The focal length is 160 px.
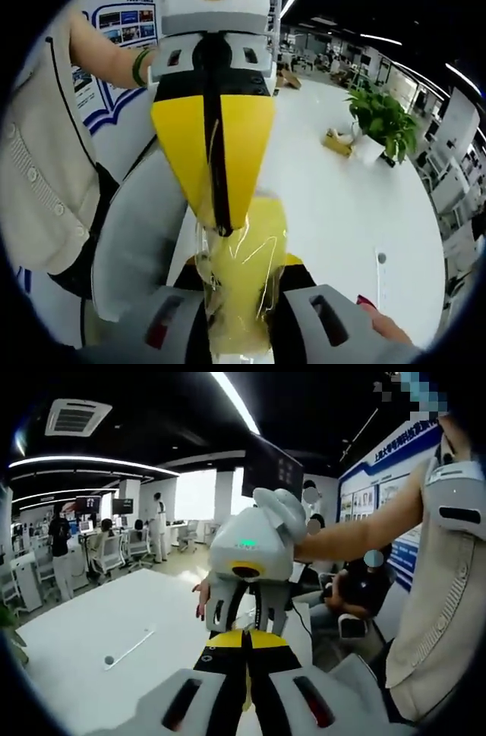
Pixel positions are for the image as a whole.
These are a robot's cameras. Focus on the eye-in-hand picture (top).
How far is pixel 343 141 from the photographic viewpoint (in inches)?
21.69

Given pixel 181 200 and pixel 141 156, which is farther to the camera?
pixel 141 156

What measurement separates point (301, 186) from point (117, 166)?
1738 mm

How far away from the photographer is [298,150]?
0.597 meters

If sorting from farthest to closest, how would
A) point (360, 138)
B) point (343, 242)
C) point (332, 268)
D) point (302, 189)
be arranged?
1. point (360, 138)
2. point (302, 189)
3. point (343, 242)
4. point (332, 268)

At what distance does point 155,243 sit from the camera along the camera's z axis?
349 millimetres

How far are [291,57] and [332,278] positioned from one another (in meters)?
5.804

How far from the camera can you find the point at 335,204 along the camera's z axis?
17.44 inches

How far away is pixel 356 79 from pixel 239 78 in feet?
19.152

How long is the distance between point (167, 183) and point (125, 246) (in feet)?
0.670

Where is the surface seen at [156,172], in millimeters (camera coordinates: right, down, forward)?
(-227, -21, 372)

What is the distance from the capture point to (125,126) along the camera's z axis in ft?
4.187

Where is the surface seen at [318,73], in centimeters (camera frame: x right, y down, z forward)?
(260.8, -371.6, 420.6)

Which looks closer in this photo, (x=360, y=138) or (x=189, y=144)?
(x=189, y=144)

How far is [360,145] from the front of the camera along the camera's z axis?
1.743ft

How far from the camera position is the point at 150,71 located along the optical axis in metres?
0.064

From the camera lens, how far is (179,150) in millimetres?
60
